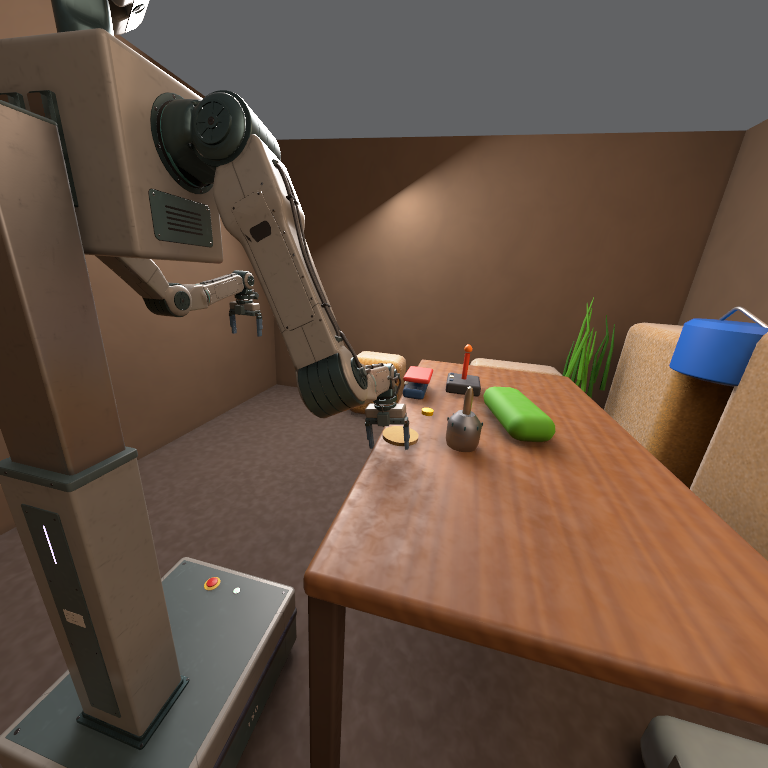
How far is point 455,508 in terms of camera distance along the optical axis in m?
0.707

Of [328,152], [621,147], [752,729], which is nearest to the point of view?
[752,729]

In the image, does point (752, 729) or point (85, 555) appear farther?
point (752, 729)

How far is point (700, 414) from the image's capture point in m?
1.839

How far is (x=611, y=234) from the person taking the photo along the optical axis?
8.316ft

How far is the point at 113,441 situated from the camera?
56.0 cm

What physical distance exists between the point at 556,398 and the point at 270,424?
2.166 m

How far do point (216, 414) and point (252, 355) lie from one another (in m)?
0.682

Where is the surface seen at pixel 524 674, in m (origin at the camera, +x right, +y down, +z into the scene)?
(0.477, 0.986, 1.091)

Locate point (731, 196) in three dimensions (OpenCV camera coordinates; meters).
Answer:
(2.422, -1.307, 2.240)

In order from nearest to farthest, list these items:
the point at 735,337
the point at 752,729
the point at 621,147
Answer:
the point at 752,729, the point at 735,337, the point at 621,147

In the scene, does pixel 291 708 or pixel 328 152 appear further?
pixel 328 152

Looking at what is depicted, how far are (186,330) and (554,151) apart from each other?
3.085 meters

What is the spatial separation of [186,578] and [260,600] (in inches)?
10.76

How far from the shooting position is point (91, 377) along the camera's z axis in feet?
1.681

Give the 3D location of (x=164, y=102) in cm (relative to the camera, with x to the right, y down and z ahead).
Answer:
(-33.2, -42.6, 48.6)

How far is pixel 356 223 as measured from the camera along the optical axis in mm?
2952

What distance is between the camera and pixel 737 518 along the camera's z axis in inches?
56.58

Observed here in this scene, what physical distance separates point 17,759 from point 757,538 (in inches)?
94.91

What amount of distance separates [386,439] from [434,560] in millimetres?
430

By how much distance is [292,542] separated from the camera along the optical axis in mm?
1555

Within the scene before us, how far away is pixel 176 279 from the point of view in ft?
7.246

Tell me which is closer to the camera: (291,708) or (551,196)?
(291,708)
